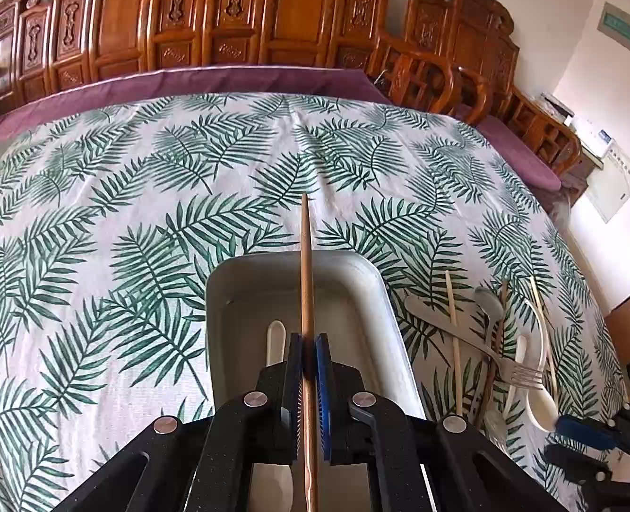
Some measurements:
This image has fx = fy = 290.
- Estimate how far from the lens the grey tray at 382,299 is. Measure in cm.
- 20.0 centimeters.
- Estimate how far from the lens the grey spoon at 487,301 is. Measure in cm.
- 28.2 centimeters.
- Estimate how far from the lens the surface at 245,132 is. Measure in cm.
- 38.5 centimeters.
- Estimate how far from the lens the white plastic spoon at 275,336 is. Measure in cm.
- 21.3 centimeters.
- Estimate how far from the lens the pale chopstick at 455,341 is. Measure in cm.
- 24.4 centimeters.
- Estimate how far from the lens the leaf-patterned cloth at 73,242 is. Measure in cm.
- 22.7 centimeters.
